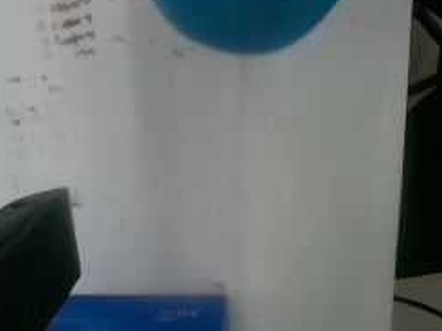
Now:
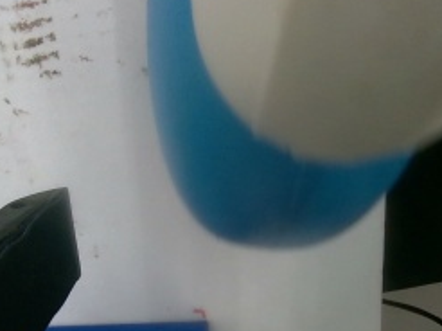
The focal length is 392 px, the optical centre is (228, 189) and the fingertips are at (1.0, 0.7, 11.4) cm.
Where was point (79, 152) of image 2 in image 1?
[110, 128]
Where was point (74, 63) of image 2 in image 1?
[109, 43]
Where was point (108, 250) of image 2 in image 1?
[133, 223]
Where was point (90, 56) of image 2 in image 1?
[124, 37]
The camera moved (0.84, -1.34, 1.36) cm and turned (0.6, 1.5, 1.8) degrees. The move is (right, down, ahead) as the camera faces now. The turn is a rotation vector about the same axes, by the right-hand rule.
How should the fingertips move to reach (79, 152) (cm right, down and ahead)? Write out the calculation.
Match in image 1: (110, 128)
Lens distortion: small
Corrected for the turn = (110, 128) rotated by (-0.6, -1.5, -1.8) degrees = (97, 136)
Parallax in x = 97 − 79 = 18 px
Pixels from centre = 97 − 228 = -131 px
Depth = (focal length × move right − pixels from centre × move ahead) / parallax = (392 × 0.84 − (-131) × 1.36) / 18 = (329.28 − (-178.16)) / 18 = 507.44 / 18 = 28.2 cm
Right of the camera = (x − centre x) × depth / focal length = (79 − 228) × 28.2 / 392 = -10.7 cm
Down from the camera = (y − centre y) × depth / focal length = (152 − 189) × 28.2 / 392 = -2.7 cm
Offset = (right, down, depth) − fingertips = (-10.7, -2.7, 28.2) − (1.0, 0.7, 11.4) = (-11.7, -3.4, 16.8) cm
If I closed now, would that point be between the fingertips? no
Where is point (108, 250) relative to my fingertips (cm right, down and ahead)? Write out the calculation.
Match in image 1: (133, 223)
Lens distortion: small
Corrected for the turn = (133, 223) rotated by (-0.6, -1.5, -1.8) degrees = (123, 231)
Parallax in y = 231 − 250 = -19 px
Pixels from centre = 231 − 189 = 42 px
Depth = (focal length × move down − pixels from centre × move ahead) / parallax = (392 × (-1.34) − 42 × 1.36) / (-19) = (-525.28 − 57.12) / (-19) = -582.4 / (-19) = 30.7 cm
Right of the camera = (x − centre x) × depth / focal length = (108 − 228) × 30.7 / 392 = -9.4 cm
Down from the camera = (y − centre y) × depth / focal length = (250 − 189) × 30.7 / 392 = 4.8 cm
Offset = (right, down, depth) − fingertips = (-9.4, 4.8, 30.7) − (1.0, 0.7, 11.4) = (-10.4, 4.1, 19.3) cm
If I closed now, would that point be between the fingertips? no
